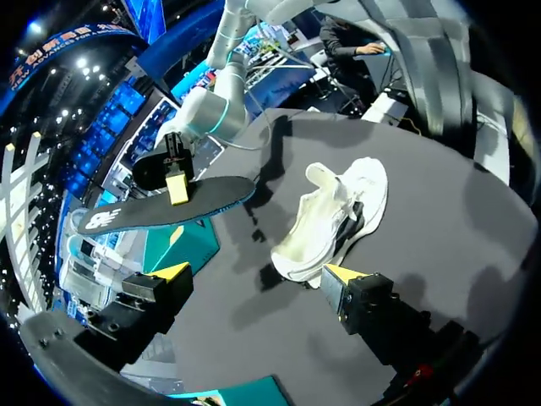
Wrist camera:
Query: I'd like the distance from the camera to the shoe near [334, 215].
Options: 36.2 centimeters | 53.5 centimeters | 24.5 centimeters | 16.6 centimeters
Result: 24.5 centimeters
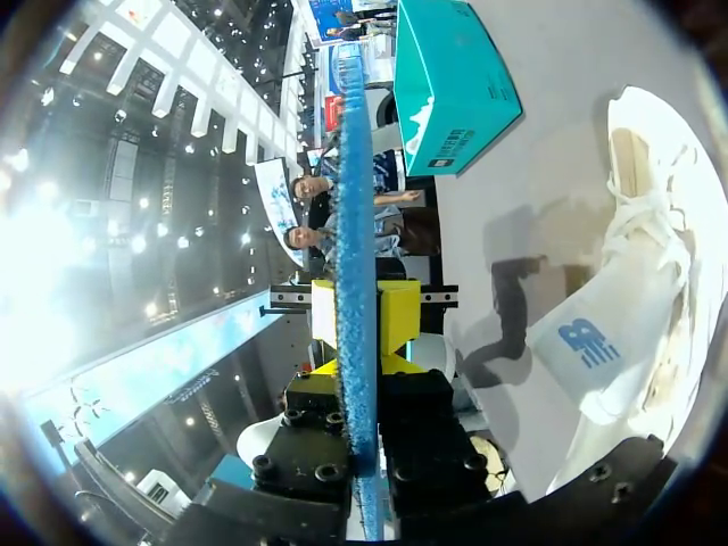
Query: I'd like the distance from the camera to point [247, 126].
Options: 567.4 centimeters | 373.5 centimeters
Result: 567.4 centimeters
